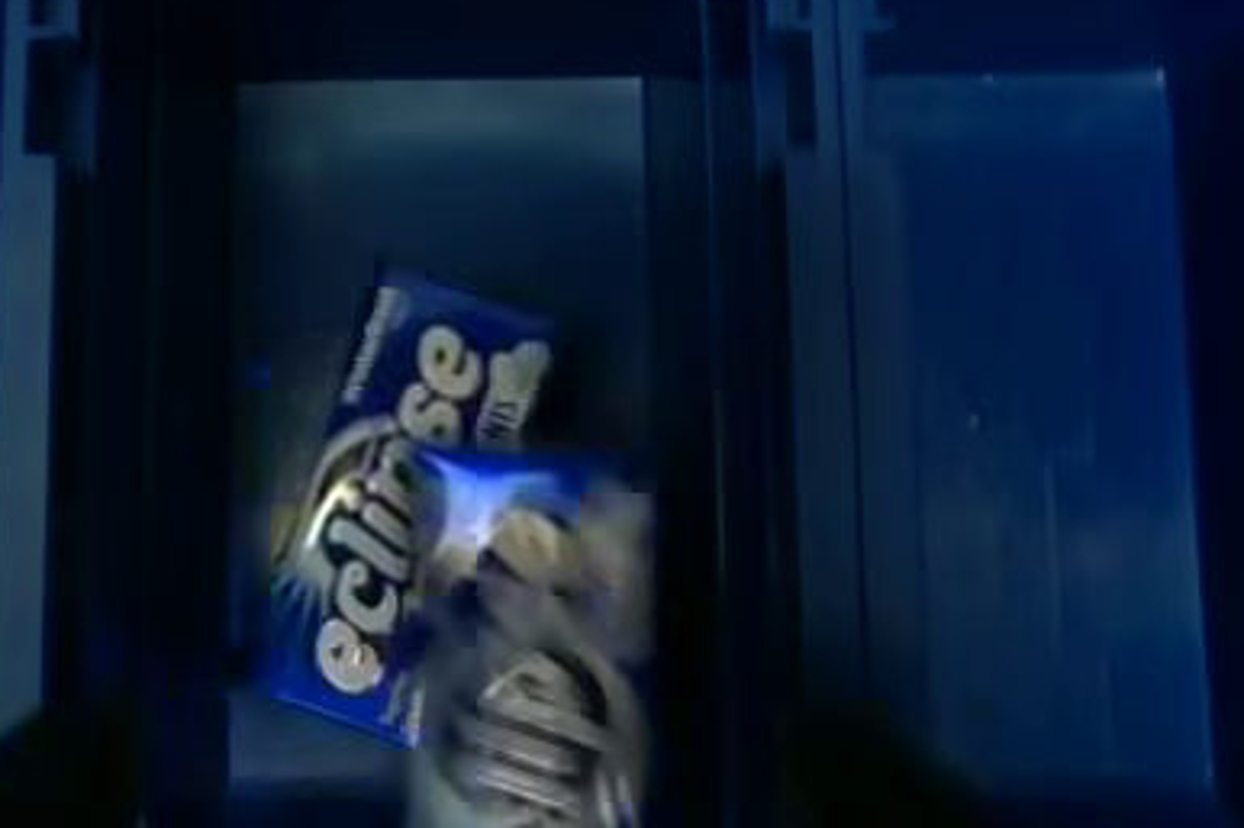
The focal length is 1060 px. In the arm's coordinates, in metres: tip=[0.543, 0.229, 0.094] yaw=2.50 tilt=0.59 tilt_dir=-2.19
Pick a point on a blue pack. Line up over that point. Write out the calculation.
Blue pack: pixel (446, 378)
Where the gripper would land: (483, 577)
Error right in the image ~ -0.008 m
Error up in the image ~ 0.035 m
Image right, in the arm's axes = (cos(yaw), sin(yaw)) = (cos(2.50), sin(2.50)) = (-0.801, 0.598)
Image up, in the arm's axes = (-sin(yaw), cos(yaw)) = (-0.598, -0.801)
Move = error right * image right + error up * image up = -0.008 * (-0.801, 0.598) + 0.035 * (-0.598, -0.801) = (-0.015, -0.033) m
Target = tip + move = (0.543, 0.229) + (-0.015, -0.033) = (0.528, 0.196) m
Distance to move = sqrt((-0.015)**2 + (-0.033)**2) = 0.036 m
Lined up before the move (within 0.02 m)? 0.036 >= 0.02, so no
